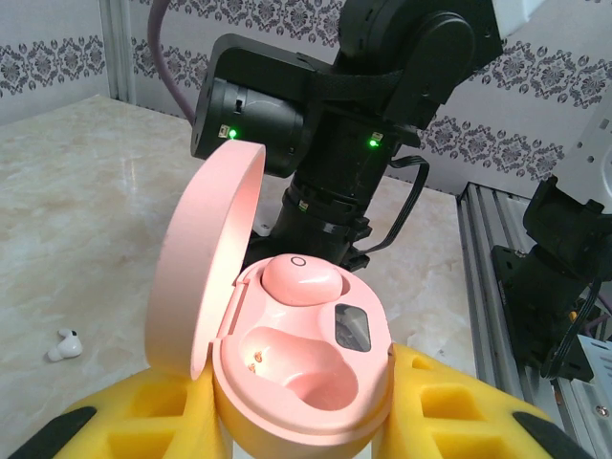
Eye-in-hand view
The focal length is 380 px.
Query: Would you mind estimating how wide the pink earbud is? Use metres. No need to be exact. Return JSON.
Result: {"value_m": 0.02}
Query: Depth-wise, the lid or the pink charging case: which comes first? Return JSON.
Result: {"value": "lid"}
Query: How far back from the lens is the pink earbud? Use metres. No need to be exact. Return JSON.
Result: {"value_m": 0.09}
